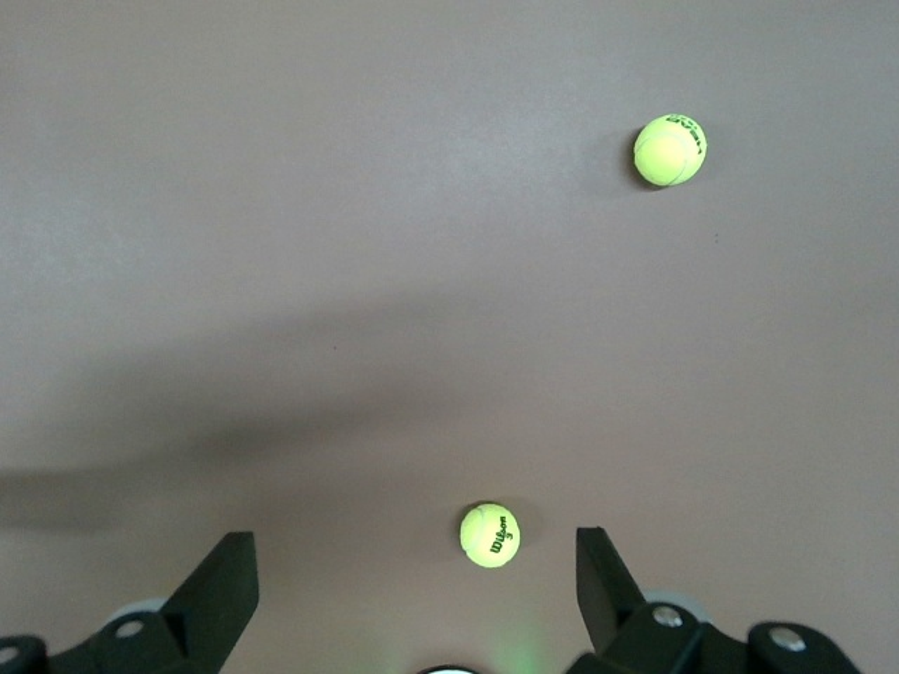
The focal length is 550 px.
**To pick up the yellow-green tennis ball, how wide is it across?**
6.9 centimetres.

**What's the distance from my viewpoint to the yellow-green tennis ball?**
59.4 centimetres.

